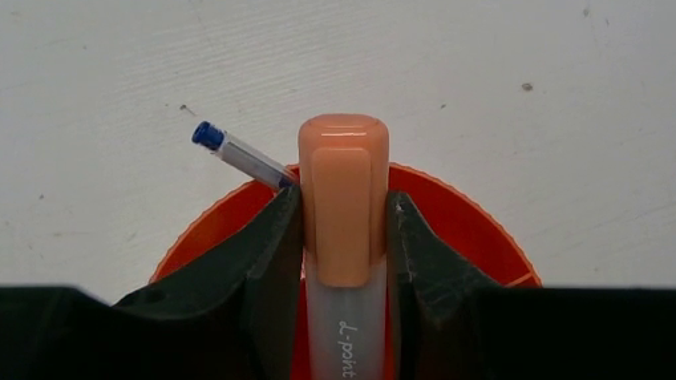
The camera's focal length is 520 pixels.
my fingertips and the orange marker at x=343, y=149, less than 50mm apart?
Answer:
yes
